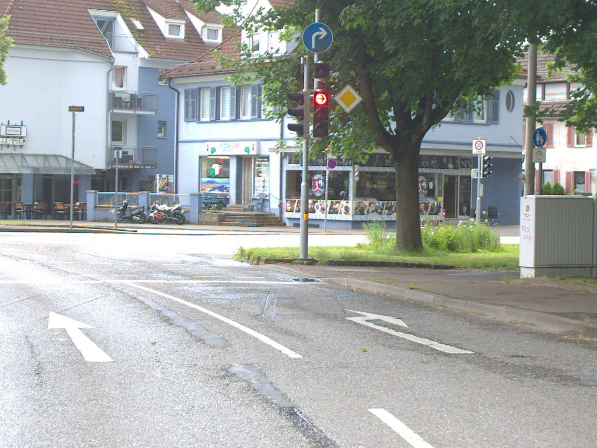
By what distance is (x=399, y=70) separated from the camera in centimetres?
2899

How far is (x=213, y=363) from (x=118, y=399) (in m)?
2.22

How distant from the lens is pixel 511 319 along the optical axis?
16726 mm

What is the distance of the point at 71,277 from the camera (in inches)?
905

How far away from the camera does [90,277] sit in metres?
23.0

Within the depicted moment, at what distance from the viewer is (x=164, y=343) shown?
13873 mm

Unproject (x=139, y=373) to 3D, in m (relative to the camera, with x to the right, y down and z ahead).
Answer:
(-1.31, 1.22, 11.94)

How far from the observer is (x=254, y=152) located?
6916 cm

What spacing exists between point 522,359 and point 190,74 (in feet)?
198

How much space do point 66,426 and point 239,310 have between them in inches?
325

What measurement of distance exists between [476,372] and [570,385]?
891 millimetres

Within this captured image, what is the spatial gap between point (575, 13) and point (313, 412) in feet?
32.9

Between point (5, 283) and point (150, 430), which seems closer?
point (150, 430)

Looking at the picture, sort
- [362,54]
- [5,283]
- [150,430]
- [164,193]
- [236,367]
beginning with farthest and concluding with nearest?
[164,193] > [362,54] > [5,283] > [236,367] > [150,430]

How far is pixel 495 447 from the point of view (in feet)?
27.7

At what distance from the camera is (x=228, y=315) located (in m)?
16.8

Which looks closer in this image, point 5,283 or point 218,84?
point 5,283

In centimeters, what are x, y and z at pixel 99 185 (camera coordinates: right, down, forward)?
(-1042, -203, 7594)

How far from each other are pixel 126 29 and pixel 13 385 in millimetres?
69999

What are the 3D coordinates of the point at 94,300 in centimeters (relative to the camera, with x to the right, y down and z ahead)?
(-264, 99, 1875)

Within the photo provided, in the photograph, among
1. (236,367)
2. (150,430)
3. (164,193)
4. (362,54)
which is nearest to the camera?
(150,430)

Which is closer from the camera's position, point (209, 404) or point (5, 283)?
point (209, 404)

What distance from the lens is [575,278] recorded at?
21.8 m
